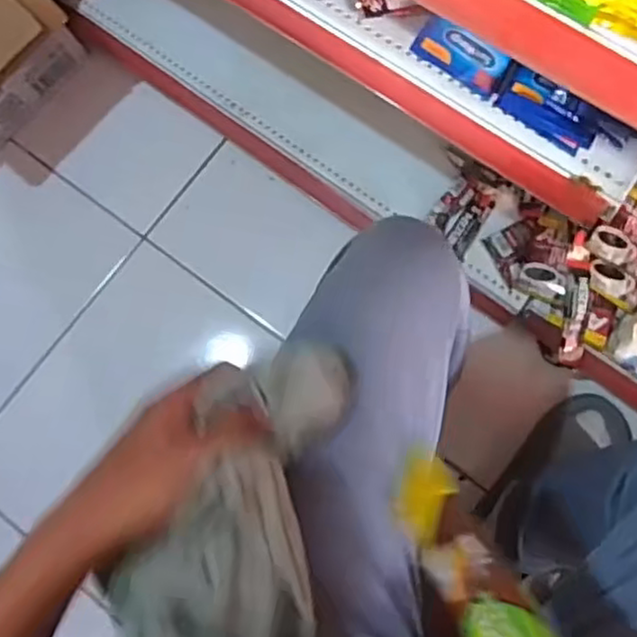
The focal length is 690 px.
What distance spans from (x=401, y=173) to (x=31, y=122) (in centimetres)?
64.9

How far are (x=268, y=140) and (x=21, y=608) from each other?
2.363 ft

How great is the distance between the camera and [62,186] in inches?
45.60

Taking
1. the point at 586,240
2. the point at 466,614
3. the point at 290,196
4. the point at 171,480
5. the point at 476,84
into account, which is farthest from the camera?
the point at 290,196

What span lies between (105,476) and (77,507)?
0.020 metres

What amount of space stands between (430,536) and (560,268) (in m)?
0.548

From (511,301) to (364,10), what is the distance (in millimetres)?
444

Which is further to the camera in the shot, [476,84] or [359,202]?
[359,202]

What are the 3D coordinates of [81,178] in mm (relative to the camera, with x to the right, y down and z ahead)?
(-391, -241, 1163)

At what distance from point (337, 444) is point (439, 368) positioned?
3.84 inches

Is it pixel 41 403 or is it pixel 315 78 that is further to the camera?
pixel 41 403

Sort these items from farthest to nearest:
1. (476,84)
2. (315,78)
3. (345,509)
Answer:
1. (315,78)
2. (476,84)
3. (345,509)

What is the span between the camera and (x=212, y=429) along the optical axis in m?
0.430

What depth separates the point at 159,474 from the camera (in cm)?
41.5

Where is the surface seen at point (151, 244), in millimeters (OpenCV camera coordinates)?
(-259, -125, 1112)

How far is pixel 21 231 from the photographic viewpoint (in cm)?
117.3

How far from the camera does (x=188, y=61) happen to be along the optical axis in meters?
0.983

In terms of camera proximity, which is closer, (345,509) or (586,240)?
(345,509)

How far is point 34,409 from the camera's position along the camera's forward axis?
1107mm

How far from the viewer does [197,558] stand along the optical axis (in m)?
0.394

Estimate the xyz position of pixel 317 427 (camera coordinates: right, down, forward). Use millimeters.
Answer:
(2, 65, 466)

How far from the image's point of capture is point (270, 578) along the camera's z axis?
0.399m

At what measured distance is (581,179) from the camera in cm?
60.7
